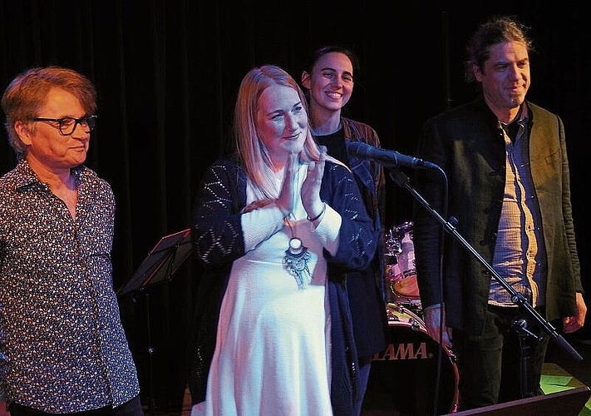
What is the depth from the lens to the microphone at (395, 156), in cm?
210.9
